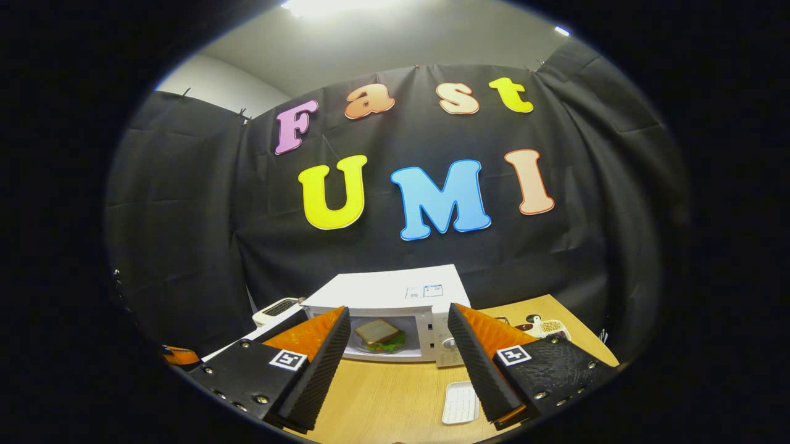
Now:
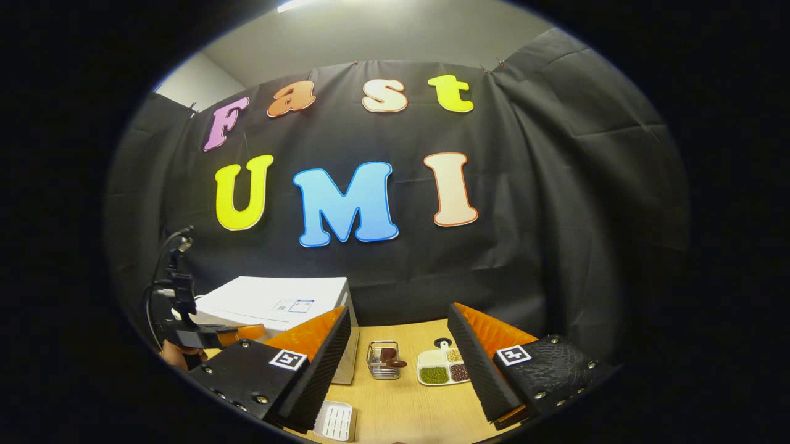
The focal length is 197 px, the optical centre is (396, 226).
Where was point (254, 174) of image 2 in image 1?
[347, 174]
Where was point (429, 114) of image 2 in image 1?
[499, 115]
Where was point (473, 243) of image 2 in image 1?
[551, 229]
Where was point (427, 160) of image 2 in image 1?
[507, 157]
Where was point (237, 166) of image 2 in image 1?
[324, 167]
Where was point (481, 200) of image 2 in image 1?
[555, 190]
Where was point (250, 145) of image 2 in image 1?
[334, 146]
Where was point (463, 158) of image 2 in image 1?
[536, 154]
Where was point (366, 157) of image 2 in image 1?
[456, 155]
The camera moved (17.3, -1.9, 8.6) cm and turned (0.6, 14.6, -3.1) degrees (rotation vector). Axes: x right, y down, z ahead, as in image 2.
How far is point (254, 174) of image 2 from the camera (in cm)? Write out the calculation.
In image 1: (347, 174)
Lens distortion: too large to triangulate
Depth by eye ~ 58.4 cm
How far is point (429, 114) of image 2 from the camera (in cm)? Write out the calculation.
In image 1: (499, 115)
Lens distortion: too large to triangulate
Depth by eye ~ 66.8 cm
